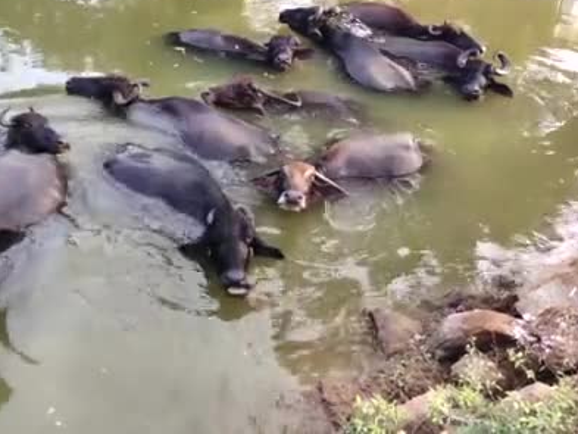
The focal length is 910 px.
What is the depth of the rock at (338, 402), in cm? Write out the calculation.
Edges: (338, 378), (338, 426)
Physical span ≈ 23.9 cm
Apparent span = 426 - 378 = 48 px
Distance = focal length · physical span / apparent span = 910 · 23.9 / 48 = 453.1 cm
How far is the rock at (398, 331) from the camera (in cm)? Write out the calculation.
Edges: (370, 328), (422, 328)
Physical span ≈ 28.4 cm
Apparent span = 422 - 370 = 52 px
Distance = focal length · physical span / apparent span = 910 · 28.4 / 52 = 497.0 cm
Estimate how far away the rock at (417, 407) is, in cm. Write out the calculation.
Edges: (399, 413), (437, 393)
Physical span ≈ 19.3 cm
Apparent span = √((437 - 399)² + (413 - 393)²) = 43 px
Distance = focal length · physical span / apparent span = 910 · 19.3 / 43 = 408.4 cm
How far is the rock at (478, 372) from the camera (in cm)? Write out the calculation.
Edges: (451, 366), (505, 380)
Physical span ≈ 27.0 cm
Apparent span = √((505 - 451)² + (380 - 366)²) = 56 px
Distance = focal length · physical span / apparent span = 910 · 27.0 / 56 = 438.8 cm
